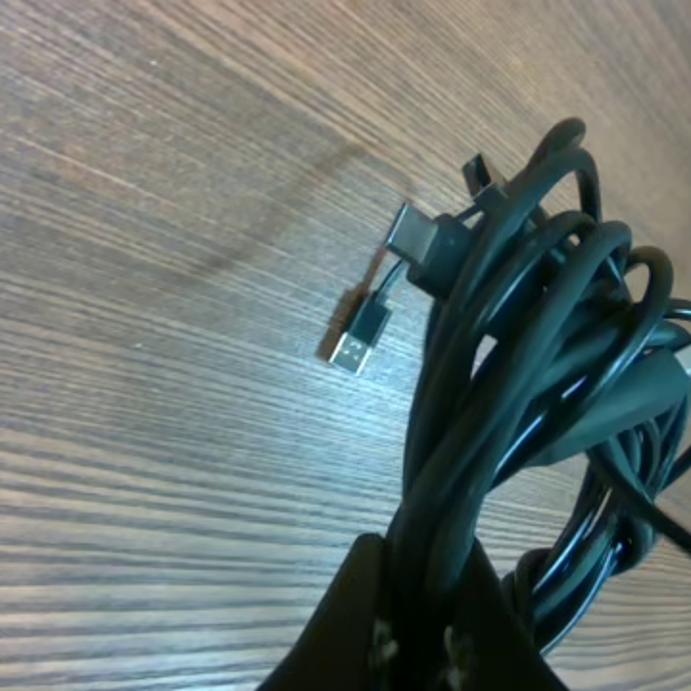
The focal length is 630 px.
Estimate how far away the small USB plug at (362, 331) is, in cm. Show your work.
Physical size ≈ 3.3 cm
Edges: (343, 370), (381, 294)
Size in pixels = √((381 - 343)² + (370 - 294)²) = 85 px
Depth = focal length · physical size / size in pixels = 630 · 3.3 / 85 = 24.5 cm
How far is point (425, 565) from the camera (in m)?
0.083
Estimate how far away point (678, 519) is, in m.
0.475
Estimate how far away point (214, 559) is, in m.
0.221
